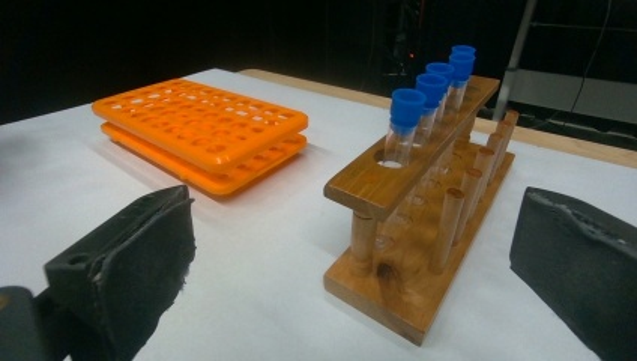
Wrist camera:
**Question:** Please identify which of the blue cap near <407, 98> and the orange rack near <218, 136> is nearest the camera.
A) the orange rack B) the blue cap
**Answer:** B

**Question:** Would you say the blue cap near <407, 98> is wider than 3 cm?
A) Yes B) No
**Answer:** B

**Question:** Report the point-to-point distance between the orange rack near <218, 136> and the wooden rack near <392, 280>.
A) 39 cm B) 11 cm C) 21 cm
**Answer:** C

